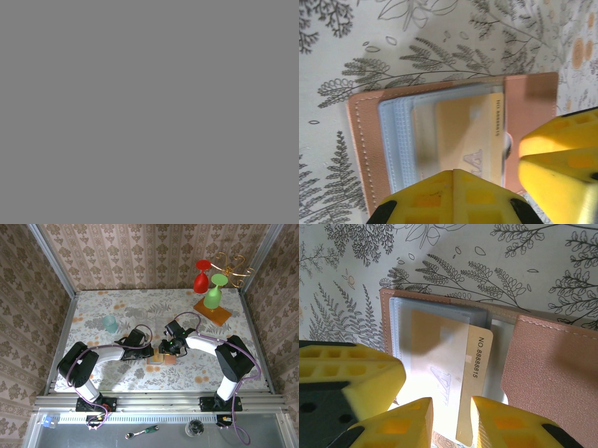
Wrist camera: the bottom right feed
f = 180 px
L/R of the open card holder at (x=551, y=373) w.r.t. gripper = right
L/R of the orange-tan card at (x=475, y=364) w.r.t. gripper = right
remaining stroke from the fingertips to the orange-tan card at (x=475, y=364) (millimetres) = 14
